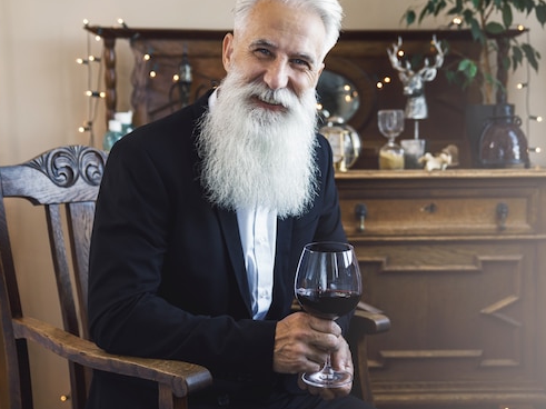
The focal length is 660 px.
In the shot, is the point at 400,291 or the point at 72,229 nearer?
the point at 72,229

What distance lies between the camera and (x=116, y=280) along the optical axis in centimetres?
142

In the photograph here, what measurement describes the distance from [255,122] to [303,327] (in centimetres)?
54

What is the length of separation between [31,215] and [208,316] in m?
1.82

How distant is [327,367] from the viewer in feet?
4.61

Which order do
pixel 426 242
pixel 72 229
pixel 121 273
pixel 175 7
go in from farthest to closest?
1. pixel 175 7
2. pixel 426 242
3. pixel 72 229
4. pixel 121 273

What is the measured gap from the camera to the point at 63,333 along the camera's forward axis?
1528 mm

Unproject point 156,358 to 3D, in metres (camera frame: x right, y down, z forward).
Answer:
(-0.24, 0.32, 1.39)

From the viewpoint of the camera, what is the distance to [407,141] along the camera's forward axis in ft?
8.78

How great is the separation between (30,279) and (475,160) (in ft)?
6.73

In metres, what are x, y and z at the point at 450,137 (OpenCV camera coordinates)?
(0.78, -0.30, 2.89)

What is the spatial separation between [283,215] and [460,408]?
5.93 feet

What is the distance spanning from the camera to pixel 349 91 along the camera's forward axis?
9.43 ft

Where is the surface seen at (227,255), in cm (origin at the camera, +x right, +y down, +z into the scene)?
(-11, 12, 156)

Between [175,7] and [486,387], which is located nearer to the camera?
[486,387]

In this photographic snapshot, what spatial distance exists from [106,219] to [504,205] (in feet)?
5.02

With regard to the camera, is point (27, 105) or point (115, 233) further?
point (27, 105)

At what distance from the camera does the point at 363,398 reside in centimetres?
180

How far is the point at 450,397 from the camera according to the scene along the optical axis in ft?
8.08

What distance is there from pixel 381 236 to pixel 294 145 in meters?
0.86

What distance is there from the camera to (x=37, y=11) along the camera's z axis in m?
2.99

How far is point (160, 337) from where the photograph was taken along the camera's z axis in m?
1.39

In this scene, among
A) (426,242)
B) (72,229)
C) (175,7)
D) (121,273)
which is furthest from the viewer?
(175,7)
